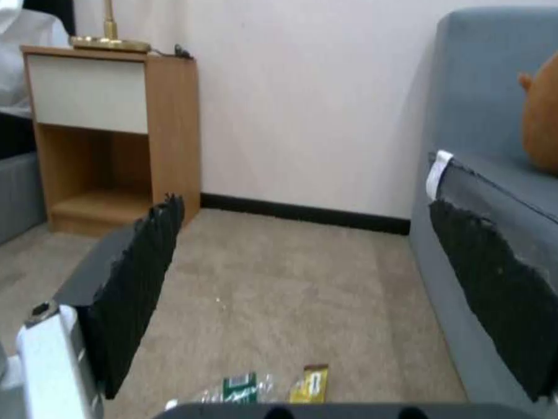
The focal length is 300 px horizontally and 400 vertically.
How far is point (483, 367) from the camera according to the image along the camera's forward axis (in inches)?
18.89

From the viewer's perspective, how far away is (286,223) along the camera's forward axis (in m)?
1.166

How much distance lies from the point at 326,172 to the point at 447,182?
510 millimetres

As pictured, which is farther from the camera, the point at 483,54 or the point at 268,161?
the point at 268,161

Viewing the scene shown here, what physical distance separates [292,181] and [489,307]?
3.548 feet

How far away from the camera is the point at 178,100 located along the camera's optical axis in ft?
3.322

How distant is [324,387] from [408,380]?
0.179 metres

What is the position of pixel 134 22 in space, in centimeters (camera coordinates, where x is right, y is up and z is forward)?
(-54.6, 53.3, 114.4)

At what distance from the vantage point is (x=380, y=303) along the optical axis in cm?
80.0

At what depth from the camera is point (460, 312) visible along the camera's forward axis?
58.1 centimetres

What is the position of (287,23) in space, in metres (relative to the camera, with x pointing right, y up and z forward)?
(0.031, 0.486, 1.045)

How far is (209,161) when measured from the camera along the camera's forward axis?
120.9 cm

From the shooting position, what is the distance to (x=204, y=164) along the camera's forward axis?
3.990 ft

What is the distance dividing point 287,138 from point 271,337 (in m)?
0.620

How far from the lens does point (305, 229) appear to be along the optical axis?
3.722 ft

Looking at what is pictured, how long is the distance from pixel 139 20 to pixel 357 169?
3.018ft

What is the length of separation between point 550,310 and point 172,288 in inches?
32.33

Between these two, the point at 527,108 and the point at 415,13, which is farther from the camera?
the point at 415,13

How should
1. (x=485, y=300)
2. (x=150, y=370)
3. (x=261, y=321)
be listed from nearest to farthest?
1. (x=485, y=300)
2. (x=150, y=370)
3. (x=261, y=321)

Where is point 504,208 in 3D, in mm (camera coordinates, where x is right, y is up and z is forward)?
(350, 1, 461)

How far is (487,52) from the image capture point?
0.831 meters

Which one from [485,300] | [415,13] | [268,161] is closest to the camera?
[485,300]

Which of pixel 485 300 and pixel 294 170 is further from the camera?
pixel 294 170
